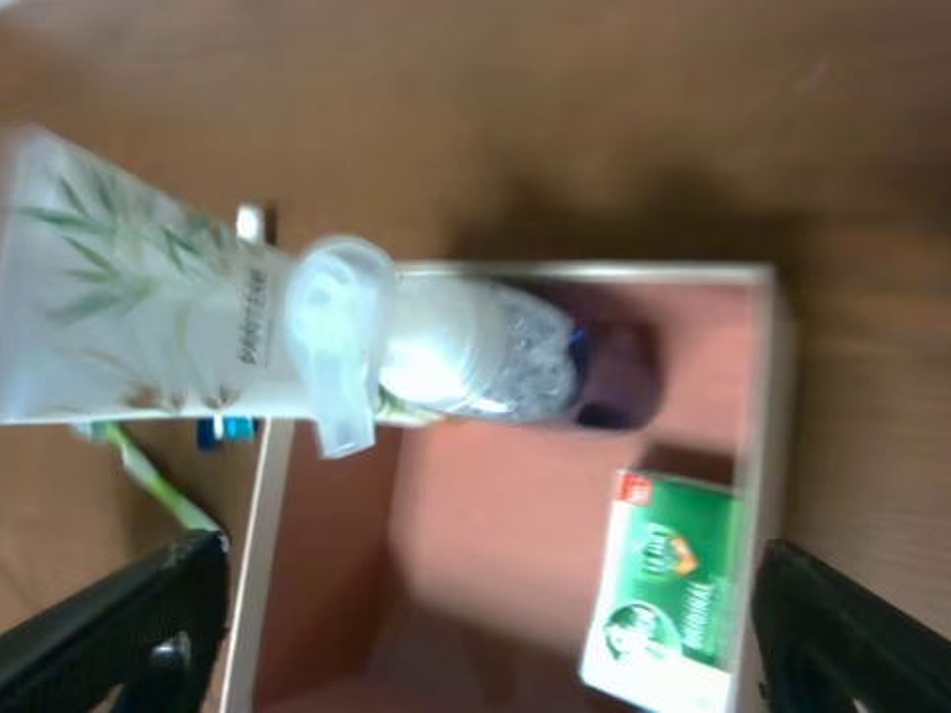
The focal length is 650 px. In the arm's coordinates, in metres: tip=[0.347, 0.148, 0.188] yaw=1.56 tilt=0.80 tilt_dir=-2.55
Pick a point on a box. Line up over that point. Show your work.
Box: pixel (658, 636)
Spot straight below the gripper: (712, 529)
Error right in the picture: about -0.022 m
Error up in the picture: about -0.039 m
Picture right, in the arm's axes = (cos(yaw), sin(yaw)) = (cos(1.56), sin(1.56)) = (0.011, 1.000)
Picture up, in the arm's axes = (-sin(yaw), cos(yaw)) = (-1.000, 0.011)
Move = error right * picture right + error up * picture up = -0.022 * (0.011, 1.000) + (-0.039) * (-1.000, 0.011) = (0.039, -0.022) m
Goal = tip + move = (0.347, 0.148) + (0.039, -0.022) = (0.386, 0.126) m
Length of the move = sqrt(0.039^2 + (-0.022)^2) = 0.045 m
Already lined up (within 0.02 m)? 0.045 >= 0.02, so no
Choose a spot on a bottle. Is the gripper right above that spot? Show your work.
Bottle: pixel (492, 355)
Spot straight below the gripper: (712, 529)
Error right in the picture: about -0.042 m
Error up in the picture: about 0.053 m
Picture right, in the arm's axes = (cos(yaw), sin(yaw)) = (cos(1.56), sin(1.56)) = (0.011, 1.000)
Picture up, in the arm's axes = (-sin(yaw), cos(yaw)) = (-1.000, 0.011)
Move = error right * picture right + error up * picture up = -0.042 * (0.011, 1.000) + 0.053 * (-1.000, 0.011) = (-0.053, -0.041) m
Goal = tip + move = (0.347, 0.148) + (-0.053, -0.041) = (0.294, 0.107) m
Length of the move = sqrt((-0.053)^2 + (-0.041)^2) = 0.067 m
Lined up (within 0.02 m)? 0.067 >= 0.02, so no
